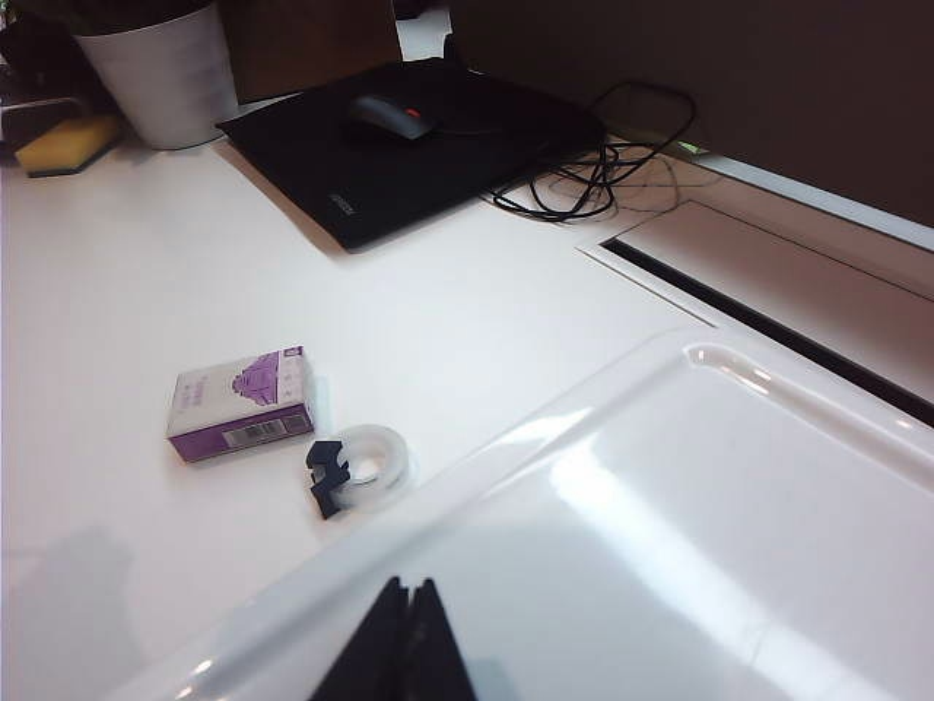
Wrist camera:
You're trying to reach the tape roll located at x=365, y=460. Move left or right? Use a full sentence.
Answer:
With respect to the fingers, the tape roll located at x=365, y=460 is located on the left.
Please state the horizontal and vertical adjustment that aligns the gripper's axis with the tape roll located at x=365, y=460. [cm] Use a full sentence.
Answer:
To line the gripper up with the tape roll located at x=365, y=460 in its own frame, it should move 5.1 centimetres left and 14.3 centimetres down.
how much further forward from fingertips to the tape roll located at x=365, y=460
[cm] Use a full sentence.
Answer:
Along the gripper's pointing direction, the tape roll located at x=365, y=460 lies ahead of the fingertips by 19.4 centimetres.
